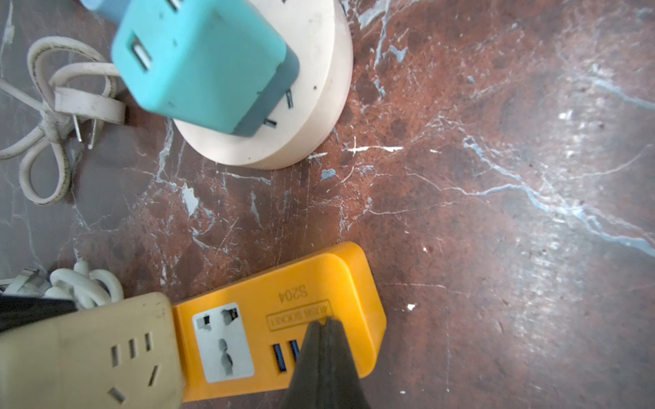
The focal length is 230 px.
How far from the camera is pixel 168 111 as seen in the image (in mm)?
71

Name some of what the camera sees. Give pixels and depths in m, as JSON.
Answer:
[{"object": "orange power strip", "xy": [340, 280], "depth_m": 0.092}]

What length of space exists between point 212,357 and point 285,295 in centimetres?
5.6

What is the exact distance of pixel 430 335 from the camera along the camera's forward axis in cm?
11.4

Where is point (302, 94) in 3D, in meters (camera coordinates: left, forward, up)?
(0.010, 0.097, 0.044)

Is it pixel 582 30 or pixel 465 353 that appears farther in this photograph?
pixel 465 353

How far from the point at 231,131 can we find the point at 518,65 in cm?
12.2

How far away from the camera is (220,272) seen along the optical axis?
160 mm

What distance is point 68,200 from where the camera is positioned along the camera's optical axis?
0.223m

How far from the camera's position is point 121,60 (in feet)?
0.224

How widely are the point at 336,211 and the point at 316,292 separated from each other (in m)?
0.045

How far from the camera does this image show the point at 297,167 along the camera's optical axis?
0.133 meters

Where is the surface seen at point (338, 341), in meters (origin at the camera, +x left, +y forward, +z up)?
(-0.004, 0.080, -0.045)

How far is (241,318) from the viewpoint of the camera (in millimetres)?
109

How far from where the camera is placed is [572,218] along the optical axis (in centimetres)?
9.2

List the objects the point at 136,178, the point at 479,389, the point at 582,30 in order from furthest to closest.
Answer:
the point at 136,178 > the point at 479,389 > the point at 582,30

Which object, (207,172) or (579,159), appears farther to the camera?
(207,172)

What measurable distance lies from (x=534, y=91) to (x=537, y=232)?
5.5cm
